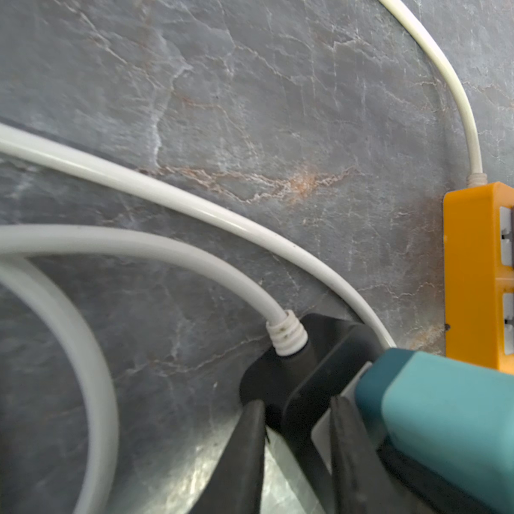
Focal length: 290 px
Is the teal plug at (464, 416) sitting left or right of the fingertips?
Right for the teal plug at (464, 416).

